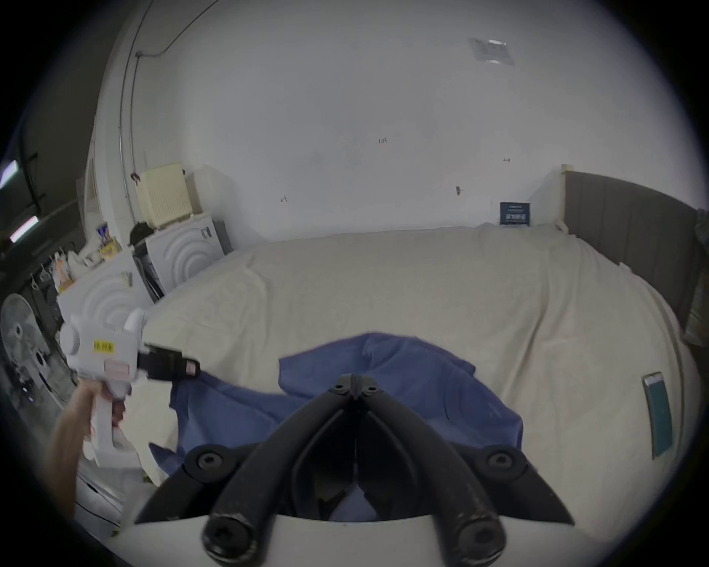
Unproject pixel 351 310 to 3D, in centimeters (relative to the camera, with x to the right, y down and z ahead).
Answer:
(-0.7, 5.9, 46.0)

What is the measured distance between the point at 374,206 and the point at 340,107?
57.5 centimetres

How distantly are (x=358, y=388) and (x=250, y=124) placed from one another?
60.36 inches

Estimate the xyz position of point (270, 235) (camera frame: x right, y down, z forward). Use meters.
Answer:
(-0.578, -0.332, 1.343)

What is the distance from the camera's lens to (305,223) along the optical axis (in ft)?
4.006

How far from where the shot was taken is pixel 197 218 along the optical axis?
1.140 meters

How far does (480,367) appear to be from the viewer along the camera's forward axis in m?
0.264

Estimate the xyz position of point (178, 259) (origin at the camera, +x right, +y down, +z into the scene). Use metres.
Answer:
(-1.105, -0.153, 1.016)

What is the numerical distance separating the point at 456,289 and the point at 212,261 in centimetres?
151.9

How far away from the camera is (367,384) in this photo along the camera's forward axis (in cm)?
9.6

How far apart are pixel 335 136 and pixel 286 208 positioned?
0.525m

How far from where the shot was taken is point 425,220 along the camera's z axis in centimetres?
100.4

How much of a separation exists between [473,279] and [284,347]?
0.463m

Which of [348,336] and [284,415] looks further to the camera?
[348,336]

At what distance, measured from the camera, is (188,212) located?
4.122ft

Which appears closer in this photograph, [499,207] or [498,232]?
[498,232]

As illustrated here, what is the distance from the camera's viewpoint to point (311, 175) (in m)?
1.060

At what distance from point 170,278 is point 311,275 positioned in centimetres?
102.8

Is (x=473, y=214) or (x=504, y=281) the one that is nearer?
(x=504, y=281)

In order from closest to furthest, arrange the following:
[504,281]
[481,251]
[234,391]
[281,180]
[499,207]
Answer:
[234,391], [504,281], [481,251], [499,207], [281,180]

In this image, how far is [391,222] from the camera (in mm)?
1062

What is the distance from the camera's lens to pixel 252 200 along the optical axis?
1253 millimetres

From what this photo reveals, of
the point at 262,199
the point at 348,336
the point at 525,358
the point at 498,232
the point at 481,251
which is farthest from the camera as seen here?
the point at 262,199
